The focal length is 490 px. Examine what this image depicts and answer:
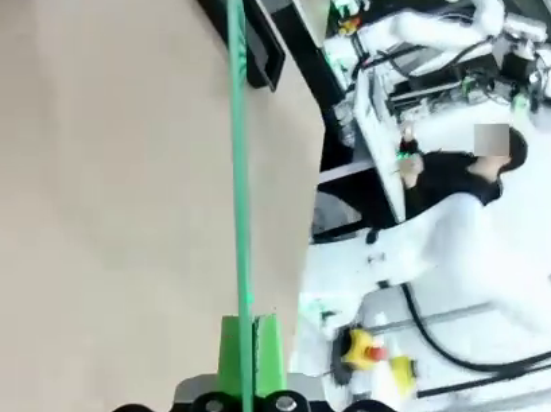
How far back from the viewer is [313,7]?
1.842m

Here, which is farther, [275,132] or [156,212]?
[275,132]

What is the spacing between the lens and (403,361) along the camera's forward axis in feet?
4.449

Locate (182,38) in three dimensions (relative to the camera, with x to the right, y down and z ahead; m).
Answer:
(-0.104, -0.190, 0.523)

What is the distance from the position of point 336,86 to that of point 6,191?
1.711 meters

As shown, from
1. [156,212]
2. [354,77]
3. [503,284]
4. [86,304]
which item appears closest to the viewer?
[86,304]

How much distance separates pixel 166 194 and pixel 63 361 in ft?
0.611

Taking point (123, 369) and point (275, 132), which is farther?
point (275, 132)

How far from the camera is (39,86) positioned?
0.311 m

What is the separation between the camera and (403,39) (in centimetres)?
178.8

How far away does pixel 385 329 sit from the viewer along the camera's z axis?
1.275m

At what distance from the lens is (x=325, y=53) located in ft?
5.932

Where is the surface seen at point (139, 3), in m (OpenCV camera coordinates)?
(-0.139, -0.210, 0.463)

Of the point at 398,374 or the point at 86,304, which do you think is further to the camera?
the point at 398,374

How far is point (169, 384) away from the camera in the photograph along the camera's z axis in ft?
1.141

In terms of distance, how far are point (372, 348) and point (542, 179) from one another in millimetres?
2647

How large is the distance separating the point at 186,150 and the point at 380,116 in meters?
2.026

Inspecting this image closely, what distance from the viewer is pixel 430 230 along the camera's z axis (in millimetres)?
886

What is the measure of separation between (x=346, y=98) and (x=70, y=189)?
1709 millimetres

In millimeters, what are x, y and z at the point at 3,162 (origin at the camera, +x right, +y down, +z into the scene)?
(-166, -27, 267)

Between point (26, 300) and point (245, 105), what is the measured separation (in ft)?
1.423

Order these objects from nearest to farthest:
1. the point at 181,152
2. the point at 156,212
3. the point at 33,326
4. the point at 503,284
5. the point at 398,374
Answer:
1. the point at 33,326
2. the point at 156,212
3. the point at 181,152
4. the point at 503,284
5. the point at 398,374

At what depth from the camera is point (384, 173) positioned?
207.0 centimetres
